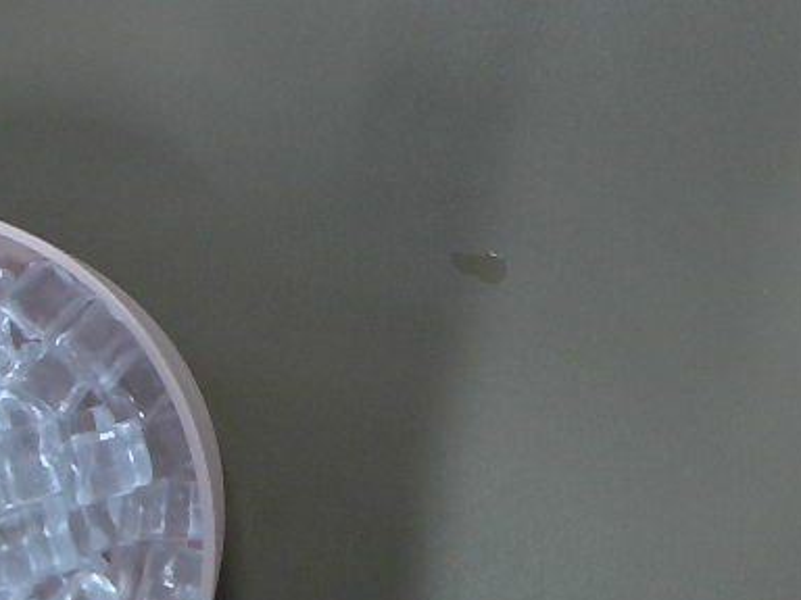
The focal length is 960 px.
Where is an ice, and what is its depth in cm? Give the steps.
Location: (109, 457)
Edge pixels: (77, 470), (147, 451)
Size in pixels = √((147 - 77)² + (470 - 451)²) = 73 px
Physical size ≈ 2.4 cm
Depth = focal length · physical size / size in pixels = 960 · 2.4 / 73 = 31.6 cm
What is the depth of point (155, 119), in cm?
38.8
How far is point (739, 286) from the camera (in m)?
0.374
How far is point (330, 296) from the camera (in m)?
0.380
